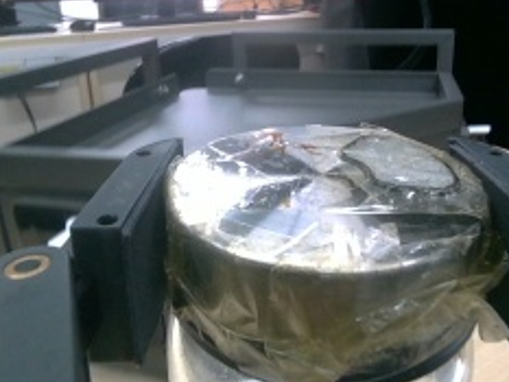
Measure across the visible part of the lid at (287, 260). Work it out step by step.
True size ~ 5.5 cm
Opposite edges: (173, 289), (485, 211)
Size in the image = sqrt((485 - 173)**2 + (289 - 211)**2) = 322 px
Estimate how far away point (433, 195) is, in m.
0.084
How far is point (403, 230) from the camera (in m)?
0.075
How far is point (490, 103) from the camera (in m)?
1.549
